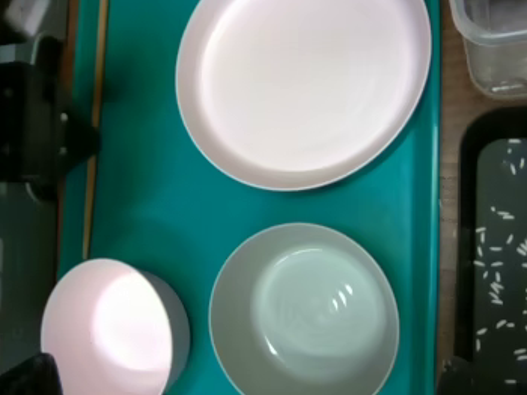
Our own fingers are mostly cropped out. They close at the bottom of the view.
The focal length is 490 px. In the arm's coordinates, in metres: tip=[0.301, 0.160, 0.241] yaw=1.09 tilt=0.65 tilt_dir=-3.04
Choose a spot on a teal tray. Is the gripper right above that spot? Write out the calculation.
Teal tray: at (178, 213)
Where the gripper would land: (387, 293)
Error right in the image ≈ -0.165 m
Error up in the image ≈ 0.057 m
Image right, in the arm's axes = (cos(yaw), sin(yaw)) = (cos(1.09), sin(1.09)) = (0.462, 0.887)
Image up, in the arm's axes = (-sin(yaw), cos(yaw)) = (-0.887, 0.462)
Move = error right · image right + error up · image up = -0.165 · (0.462, 0.887) + 0.057 · (-0.887, 0.462) = (-0.127, -0.120) m
Goal = tip + move = (0.301, 0.160) + (-0.127, -0.120) = (0.174, 0.040) m
Length of the move = √((-0.127)² + (-0.120)²) = 0.175 m
Lined up (within 0.02 m)? 0.175 ≥ 0.02, so no
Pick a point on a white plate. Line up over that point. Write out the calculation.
White plate: at (304, 59)
Where the gripper would land: (387, 293)
Error right in the image ≈ -0.057 m
Error up in the image ≈ 0.167 m
Image right, in the arm's axes = (cos(yaw), sin(yaw)) = (cos(1.09), sin(1.09)) = (0.462, 0.887)
Image up, in the arm's axes = (-sin(yaw), cos(yaw)) = (-0.887, 0.462)
Move = error right · image right + error up · image up = -0.057 · (0.462, 0.887) + 0.167 · (-0.887, 0.462) = (-0.174, 0.027) m
Goal = tip + move = (0.301, 0.160) + (-0.174, 0.027) = (0.127, 0.187) m
Length of the move = √((-0.174)² + 0.027²) = 0.176 m
Already lined up (within 0.02 m)? 0.176 ≥ 0.02, so no
